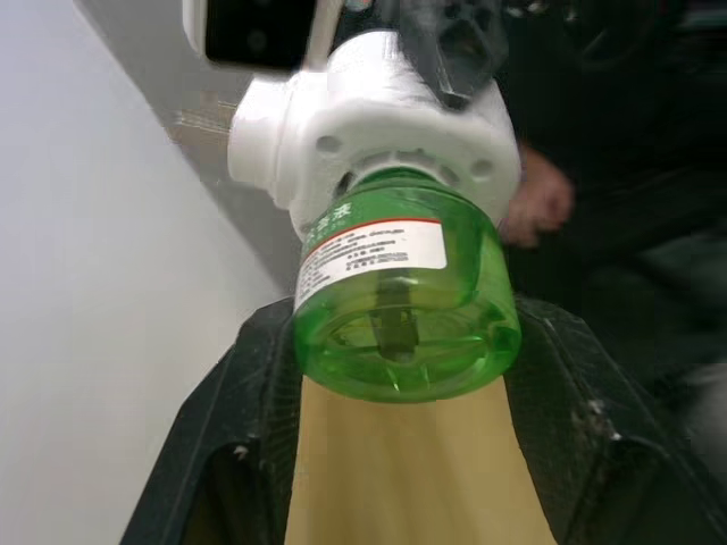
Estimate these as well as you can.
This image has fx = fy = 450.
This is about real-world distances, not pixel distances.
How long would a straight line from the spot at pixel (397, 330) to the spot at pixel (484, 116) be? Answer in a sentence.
Measured point to point, the spot at pixel (397, 330) and the spot at pixel (484, 116) are 51 millimetres apart.
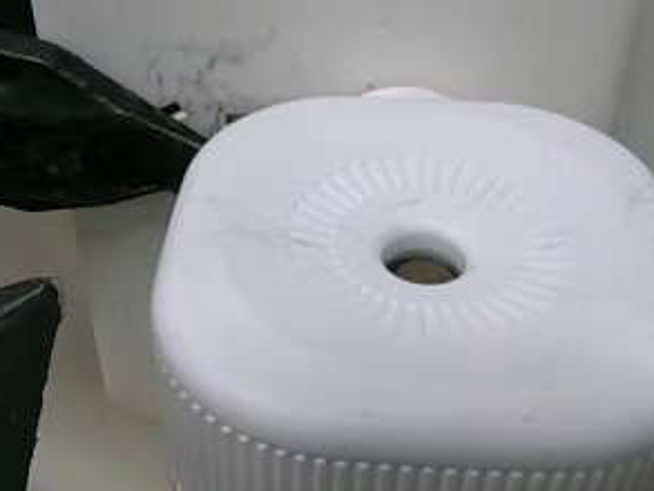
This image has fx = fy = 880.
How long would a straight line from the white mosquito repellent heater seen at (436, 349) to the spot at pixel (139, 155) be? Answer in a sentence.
Measured point to point, the white mosquito repellent heater seen at (436, 349) and the spot at pixel (139, 155) are 64 millimetres apart.
